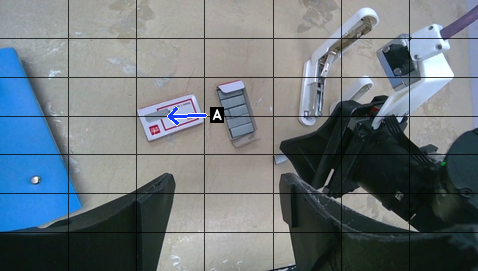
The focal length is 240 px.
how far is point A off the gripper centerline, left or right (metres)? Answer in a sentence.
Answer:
It's 0.076 m to the left.
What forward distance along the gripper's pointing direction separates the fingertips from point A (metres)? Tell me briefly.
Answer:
Around 0.124 m forward.
